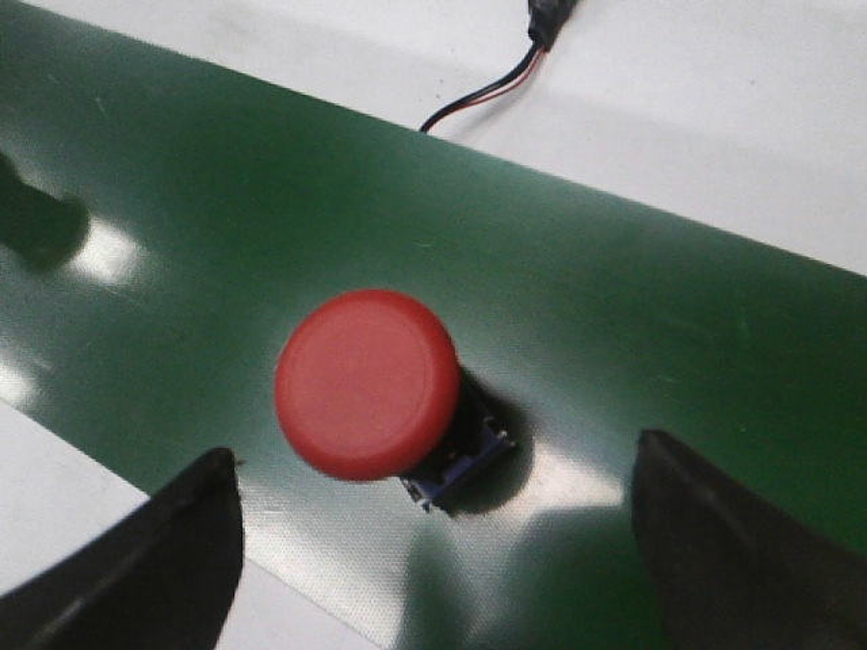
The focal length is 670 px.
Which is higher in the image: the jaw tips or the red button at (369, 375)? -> the red button at (369, 375)
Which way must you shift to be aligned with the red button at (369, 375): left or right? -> left
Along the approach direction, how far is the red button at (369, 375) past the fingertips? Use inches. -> ~0.4 in
